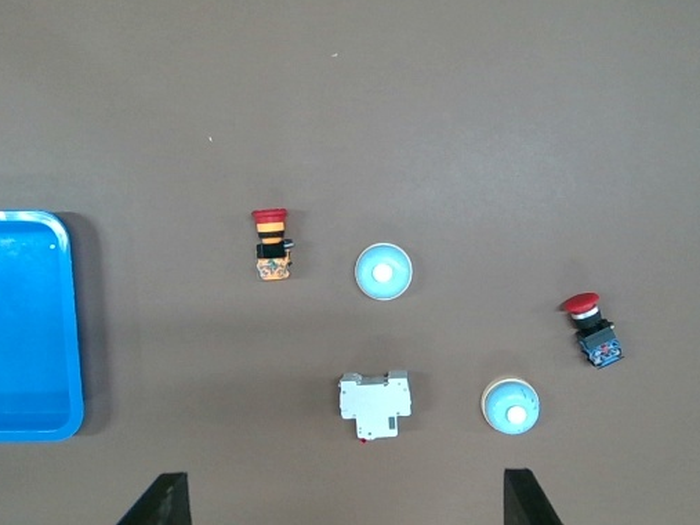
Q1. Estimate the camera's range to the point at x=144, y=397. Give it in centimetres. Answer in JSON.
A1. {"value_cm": 63.9}

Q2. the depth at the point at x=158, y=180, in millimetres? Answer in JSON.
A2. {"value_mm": 621}

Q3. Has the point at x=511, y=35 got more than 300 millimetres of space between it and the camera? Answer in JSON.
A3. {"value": true}

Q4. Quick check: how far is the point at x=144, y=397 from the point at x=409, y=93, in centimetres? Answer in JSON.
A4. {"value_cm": 46.5}

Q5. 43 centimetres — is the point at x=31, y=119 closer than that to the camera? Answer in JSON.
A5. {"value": false}

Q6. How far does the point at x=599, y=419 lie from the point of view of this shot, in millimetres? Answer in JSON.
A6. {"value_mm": 591}

